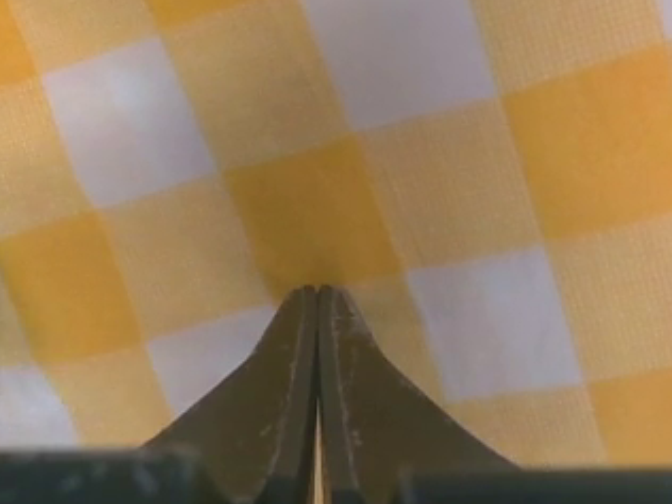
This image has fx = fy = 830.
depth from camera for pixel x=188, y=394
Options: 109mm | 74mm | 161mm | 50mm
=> 161mm
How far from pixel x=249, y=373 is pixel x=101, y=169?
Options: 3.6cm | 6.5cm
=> 6.5cm
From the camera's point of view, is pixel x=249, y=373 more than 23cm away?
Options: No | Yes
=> No
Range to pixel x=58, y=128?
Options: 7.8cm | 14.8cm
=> 14.8cm
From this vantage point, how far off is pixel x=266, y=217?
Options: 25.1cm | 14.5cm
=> 14.5cm
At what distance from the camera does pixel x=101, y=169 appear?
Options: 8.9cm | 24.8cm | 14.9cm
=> 14.9cm
